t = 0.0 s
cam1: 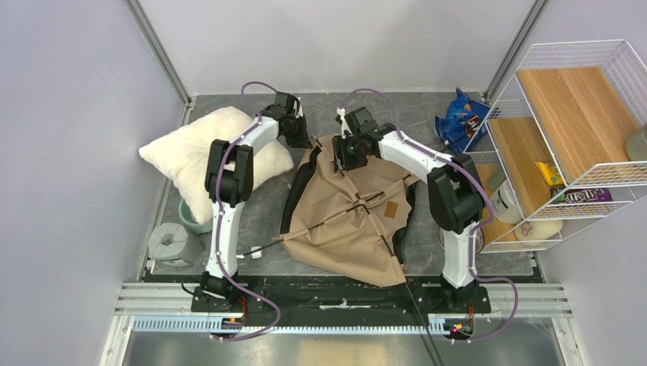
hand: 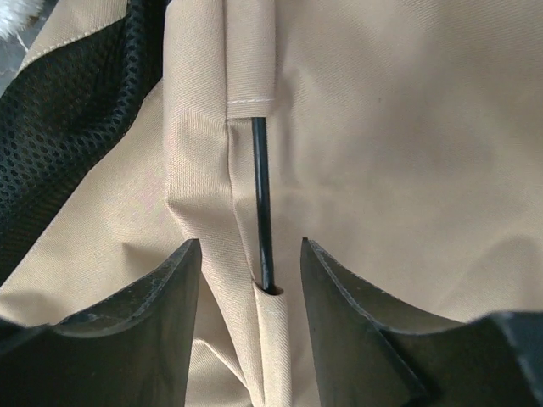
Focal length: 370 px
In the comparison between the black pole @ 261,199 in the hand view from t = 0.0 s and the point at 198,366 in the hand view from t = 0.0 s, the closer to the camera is the black pole @ 261,199 in the hand view from t = 0.0 s.
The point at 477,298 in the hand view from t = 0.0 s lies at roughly 7.7 inches from the camera.
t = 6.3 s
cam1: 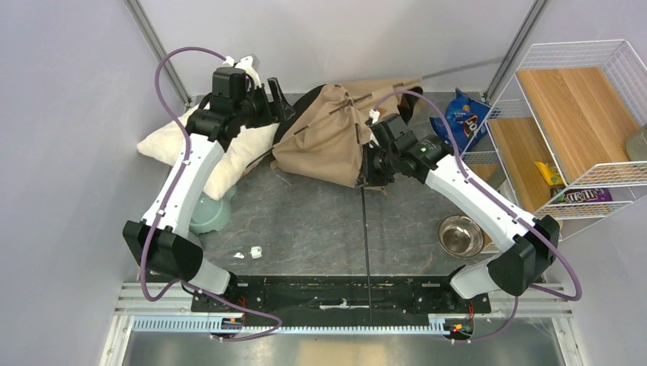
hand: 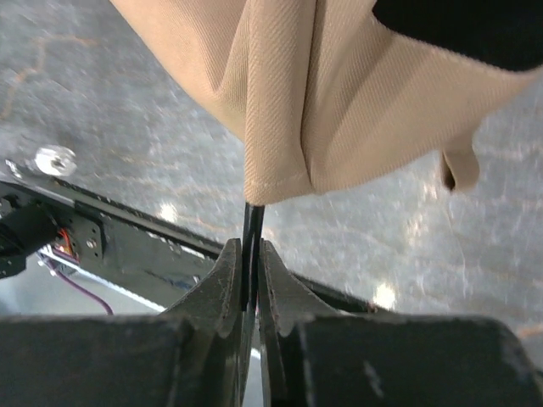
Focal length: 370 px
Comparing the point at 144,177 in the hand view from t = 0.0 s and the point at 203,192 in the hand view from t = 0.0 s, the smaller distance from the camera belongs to the point at 203,192 in the hand view from t = 0.0 s.
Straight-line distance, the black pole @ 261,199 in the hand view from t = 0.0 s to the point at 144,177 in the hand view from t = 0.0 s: 4.0 inches.
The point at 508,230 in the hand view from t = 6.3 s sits 11.6 inches from the camera.
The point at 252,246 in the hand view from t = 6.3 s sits 4.9 inches from the camera.
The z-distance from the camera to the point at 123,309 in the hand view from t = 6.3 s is 21.2 inches.
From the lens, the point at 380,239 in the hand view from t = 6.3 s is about 13.3 inches away.
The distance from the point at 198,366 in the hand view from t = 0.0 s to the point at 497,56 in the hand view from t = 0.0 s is 9.6 inches.
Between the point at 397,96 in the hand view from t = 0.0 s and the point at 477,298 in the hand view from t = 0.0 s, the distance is 4.5 inches.
